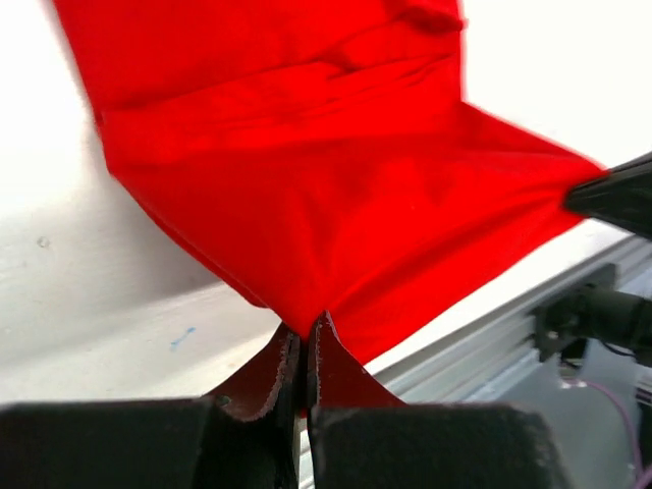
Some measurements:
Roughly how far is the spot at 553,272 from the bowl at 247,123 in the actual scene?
Not found.
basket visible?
Nope.
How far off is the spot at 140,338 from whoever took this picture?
7.9 inches.
